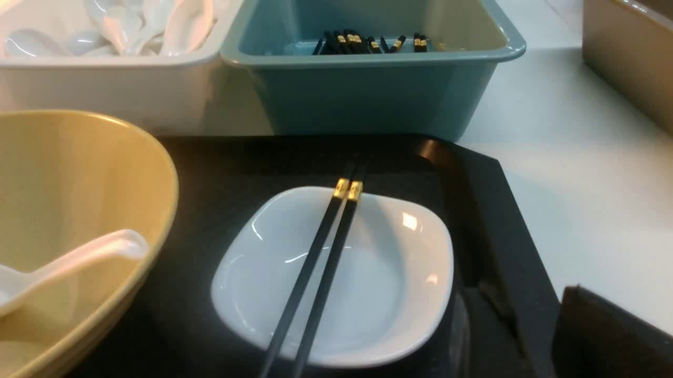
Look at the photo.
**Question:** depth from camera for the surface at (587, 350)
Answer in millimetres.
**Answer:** Its depth is about 95 millimetres.

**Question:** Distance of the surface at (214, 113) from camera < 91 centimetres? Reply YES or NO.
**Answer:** YES

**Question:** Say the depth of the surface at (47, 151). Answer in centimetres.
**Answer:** The camera is 30.0 centimetres from the surface at (47, 151).

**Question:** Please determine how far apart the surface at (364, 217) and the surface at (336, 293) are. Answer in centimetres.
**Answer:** Just about 5.4 centimetres.

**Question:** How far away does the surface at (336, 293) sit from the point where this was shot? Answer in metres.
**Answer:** It's 0.281 metres away.

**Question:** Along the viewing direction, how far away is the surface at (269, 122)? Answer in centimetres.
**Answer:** Looks like 41.3 centimetres.

